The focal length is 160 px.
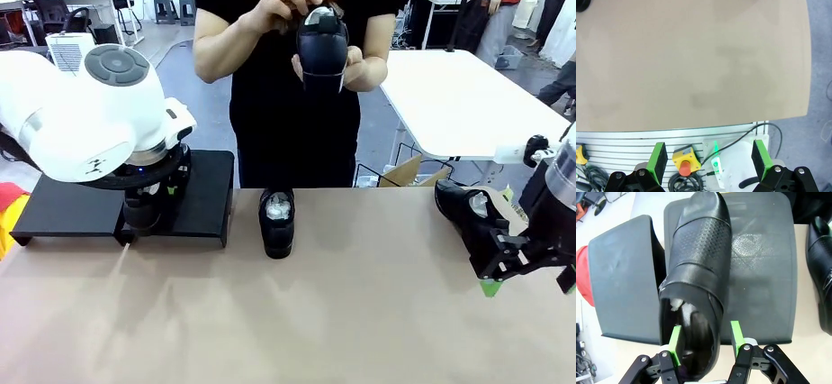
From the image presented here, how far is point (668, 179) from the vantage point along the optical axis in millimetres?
581

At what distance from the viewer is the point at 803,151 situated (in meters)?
1.475

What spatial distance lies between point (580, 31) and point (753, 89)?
1.557 feet

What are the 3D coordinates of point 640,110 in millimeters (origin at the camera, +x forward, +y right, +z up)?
(366, -152, -36)

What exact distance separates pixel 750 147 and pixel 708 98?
27.4 centimetres

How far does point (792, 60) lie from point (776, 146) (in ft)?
4.362

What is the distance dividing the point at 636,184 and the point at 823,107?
1826 millimetres

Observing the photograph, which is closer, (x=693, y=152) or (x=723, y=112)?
(x=723, y=112)

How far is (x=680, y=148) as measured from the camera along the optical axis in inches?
21.47

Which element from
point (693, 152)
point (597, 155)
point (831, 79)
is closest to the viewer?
point (693, 152)

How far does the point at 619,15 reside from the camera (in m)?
0.310

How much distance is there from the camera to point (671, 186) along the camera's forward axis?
550mm

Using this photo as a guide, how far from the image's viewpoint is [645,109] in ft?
1.198

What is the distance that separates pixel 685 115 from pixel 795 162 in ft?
5.629

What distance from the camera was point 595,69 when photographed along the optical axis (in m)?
0.335

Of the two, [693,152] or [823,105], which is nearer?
[693,152]

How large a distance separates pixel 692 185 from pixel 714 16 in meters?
0.588

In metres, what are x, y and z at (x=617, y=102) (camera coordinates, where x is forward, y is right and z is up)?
(0.358, -0.216, -0.015)

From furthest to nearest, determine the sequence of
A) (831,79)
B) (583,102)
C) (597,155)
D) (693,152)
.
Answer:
(831,79)
(597,155)
(693,152)
(583,102)

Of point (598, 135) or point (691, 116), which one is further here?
point (598, 135)

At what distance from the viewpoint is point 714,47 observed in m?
0.340

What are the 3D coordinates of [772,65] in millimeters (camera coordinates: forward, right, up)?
(354, 163, 73)

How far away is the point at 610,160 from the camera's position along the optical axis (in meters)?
0.550
